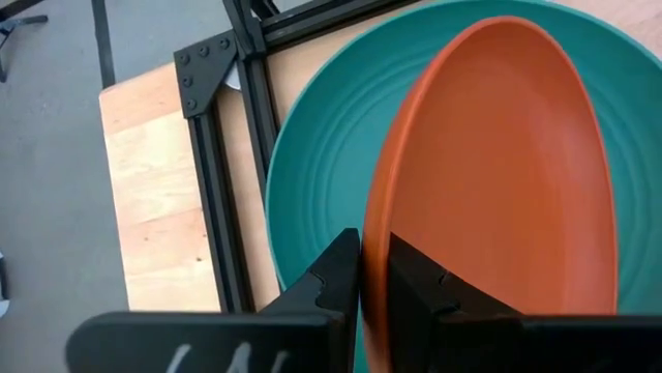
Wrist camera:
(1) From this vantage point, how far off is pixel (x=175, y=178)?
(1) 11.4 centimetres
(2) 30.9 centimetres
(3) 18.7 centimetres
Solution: (2) 30.9 centimetres
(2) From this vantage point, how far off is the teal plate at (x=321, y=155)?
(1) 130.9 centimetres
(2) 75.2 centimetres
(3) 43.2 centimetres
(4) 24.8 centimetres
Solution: (4) 24.8 centimetres
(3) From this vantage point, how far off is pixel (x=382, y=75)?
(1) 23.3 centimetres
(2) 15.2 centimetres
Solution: (1) 23.3 centimetres
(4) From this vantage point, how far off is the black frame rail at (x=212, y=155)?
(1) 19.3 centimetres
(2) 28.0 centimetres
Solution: (2) 28.0 centimetres
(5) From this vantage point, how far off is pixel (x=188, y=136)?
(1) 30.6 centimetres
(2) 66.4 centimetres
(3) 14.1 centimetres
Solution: (1) 30.6 centimetres
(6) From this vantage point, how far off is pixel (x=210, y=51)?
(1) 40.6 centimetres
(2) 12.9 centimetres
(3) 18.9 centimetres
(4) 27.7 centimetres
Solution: (4) 27.7 centimetres
